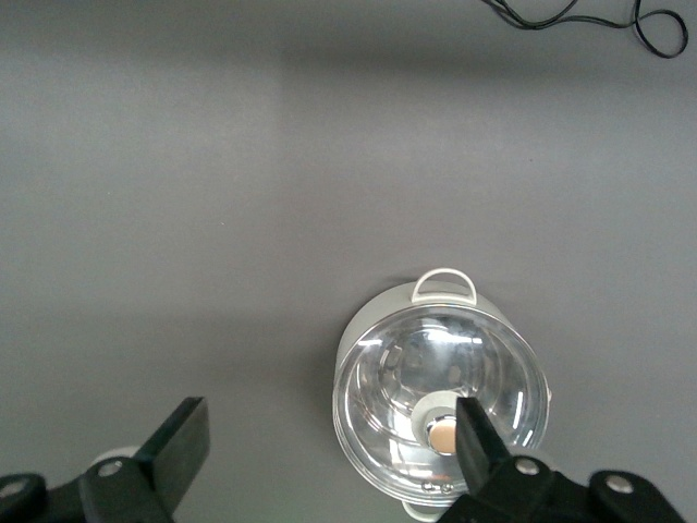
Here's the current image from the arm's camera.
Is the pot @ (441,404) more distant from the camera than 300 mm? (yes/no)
Yes.
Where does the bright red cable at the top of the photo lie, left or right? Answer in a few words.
Right, but the cable is black.
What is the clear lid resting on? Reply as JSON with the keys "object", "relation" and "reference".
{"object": "clear lid", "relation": "on", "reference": "pot"}
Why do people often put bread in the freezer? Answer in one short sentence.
Freezing bread keeps it from going stale or mouldy for longer.
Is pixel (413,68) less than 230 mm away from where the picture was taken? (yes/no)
No.
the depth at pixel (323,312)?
593 mm.
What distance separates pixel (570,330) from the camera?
586 mm.
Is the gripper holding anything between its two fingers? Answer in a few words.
No, nothing between the fingers.
